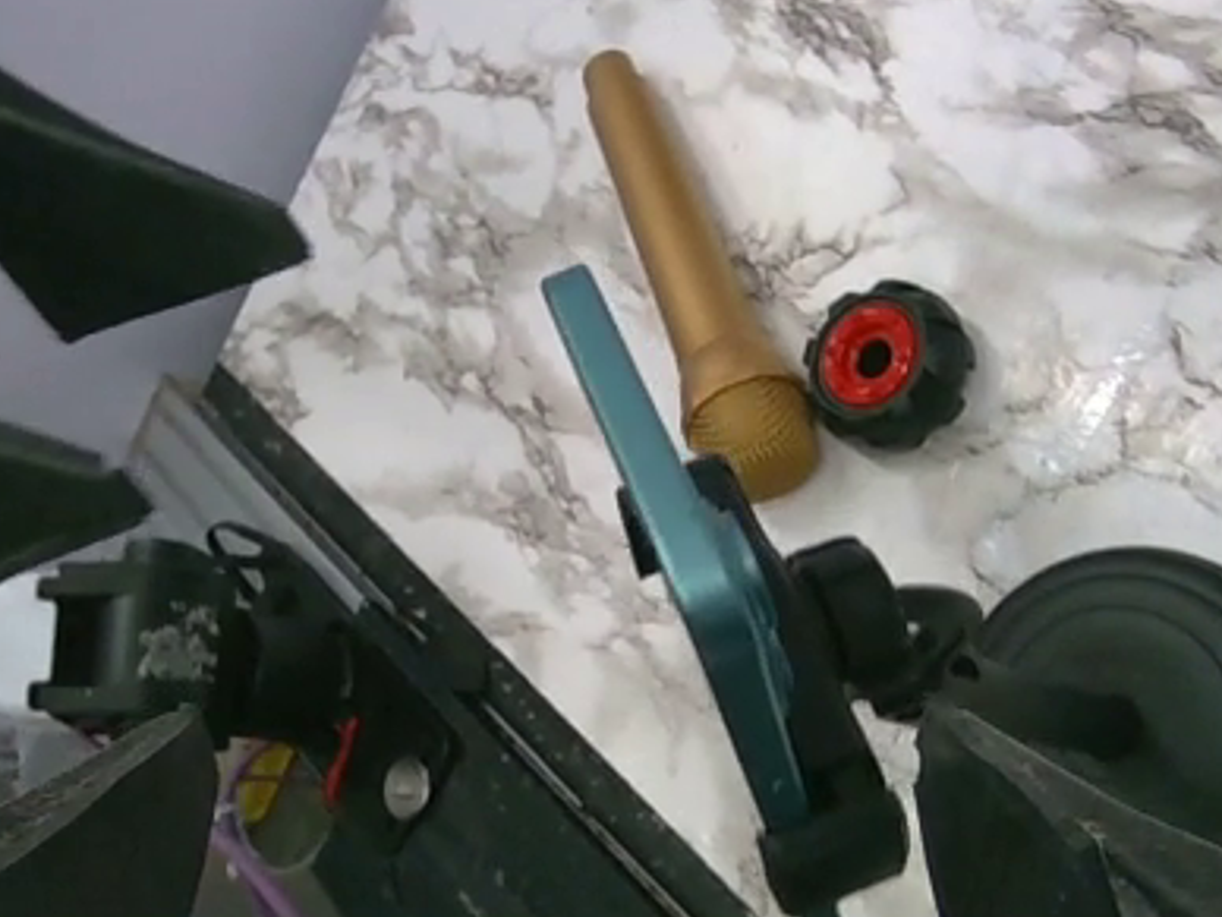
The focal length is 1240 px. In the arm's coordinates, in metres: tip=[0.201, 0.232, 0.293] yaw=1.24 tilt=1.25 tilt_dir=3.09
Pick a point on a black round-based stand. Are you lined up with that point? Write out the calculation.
Black round-based stand: at (1147, 663)
Going straight down, the gripper lands at: (779, 766)
Gap right in the picture ≈ -0.009 m (as if seen from straight overhead; perspective puts the point's pixel right of the landing spot)
Gap up in the picture ≈ 0.051 m
Picture right, in the arm's axes = (cos(yaw), sin(yaw)) = (cos(1.24), sin(1.24)) = (0.325, 0.946)
Picture up, in the arm's axes = (-sin(yaw), cos(yaw)) = (-0.946, 0.325)
Move = gap right * picture right + gap up * picture up = -0.009 * (0.325, 0.946) + 0.051 * (-0.946, 0.325) = (-0.051, 0.008) m
Target = tip + move = (0.201, 0.232) + (-0.051, 0.008) = (0.150, 0.240) m
Distance to move = sqrt((-0.051)^2 + 0.008^2) = 0.052 m
Lined up (within 0.02 m)? 0.052 >= 0.02, so no
